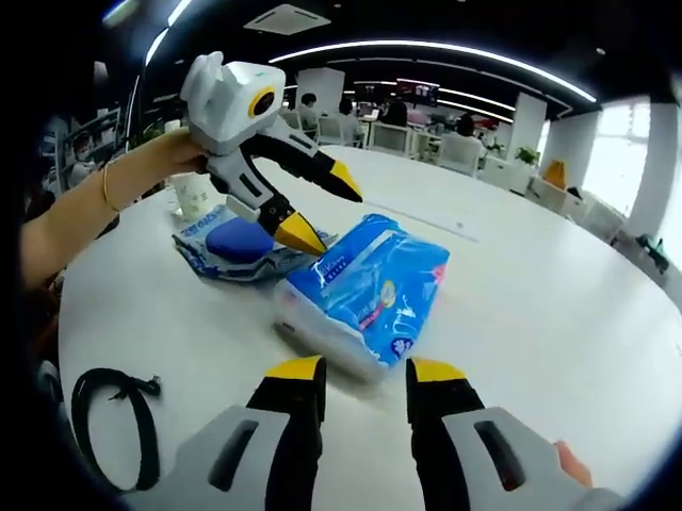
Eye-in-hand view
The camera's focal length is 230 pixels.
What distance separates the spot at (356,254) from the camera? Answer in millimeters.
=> Approximately 161 millimeters.
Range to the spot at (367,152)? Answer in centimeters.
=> Approximately 93.8 centimeters.
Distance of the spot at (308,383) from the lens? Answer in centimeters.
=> Approximately 8.1 centimeters.
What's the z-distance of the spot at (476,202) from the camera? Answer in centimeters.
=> Approximately 52.0 centimeters.
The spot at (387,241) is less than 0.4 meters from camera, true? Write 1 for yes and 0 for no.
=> 1
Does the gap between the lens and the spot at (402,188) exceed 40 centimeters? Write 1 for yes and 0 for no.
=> 1
